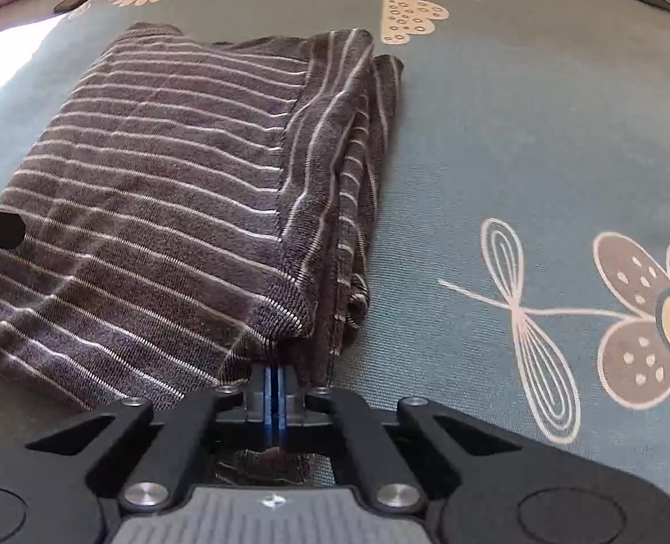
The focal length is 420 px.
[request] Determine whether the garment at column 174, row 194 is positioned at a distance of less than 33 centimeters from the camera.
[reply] Yes
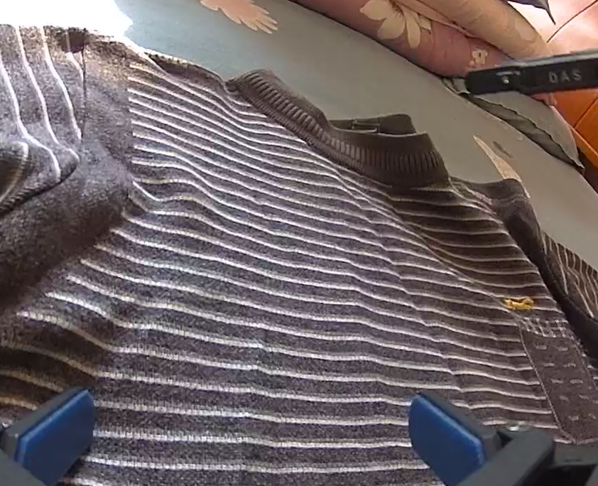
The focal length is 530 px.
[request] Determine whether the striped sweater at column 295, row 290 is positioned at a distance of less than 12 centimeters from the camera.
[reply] No
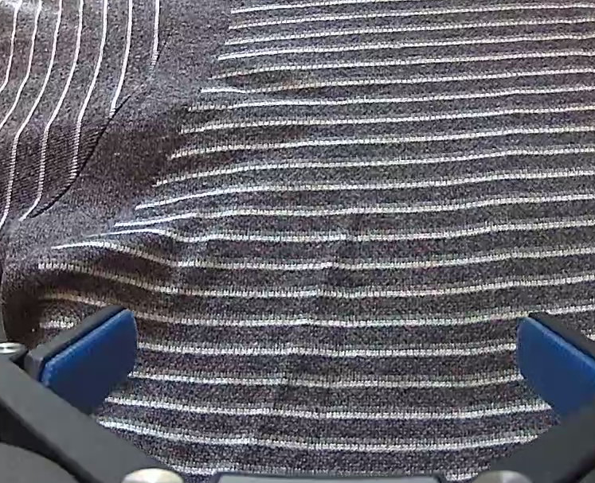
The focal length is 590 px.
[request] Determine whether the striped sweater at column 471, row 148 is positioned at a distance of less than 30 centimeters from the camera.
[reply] Yes
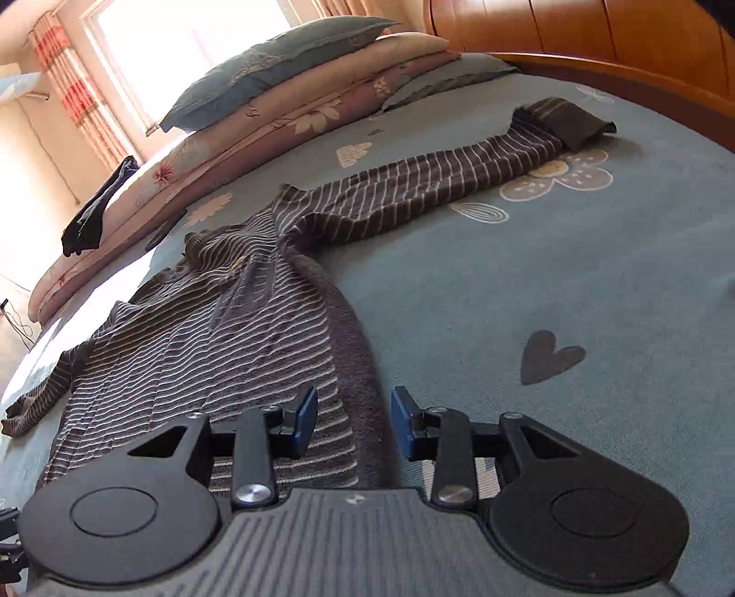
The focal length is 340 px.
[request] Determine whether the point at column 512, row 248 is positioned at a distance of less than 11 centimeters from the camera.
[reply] No
